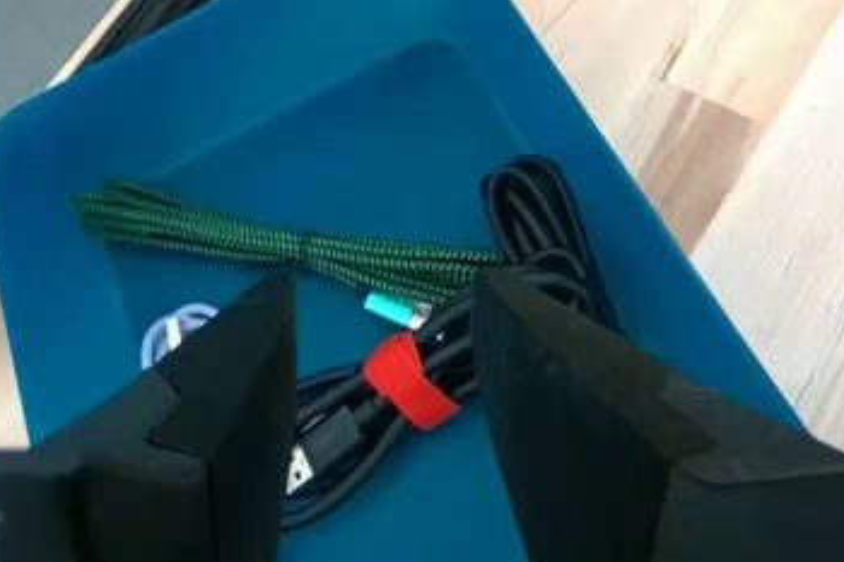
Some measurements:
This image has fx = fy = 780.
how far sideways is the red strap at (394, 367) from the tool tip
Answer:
Right by 1.1 cm.
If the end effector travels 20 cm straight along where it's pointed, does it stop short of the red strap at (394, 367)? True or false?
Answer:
False.
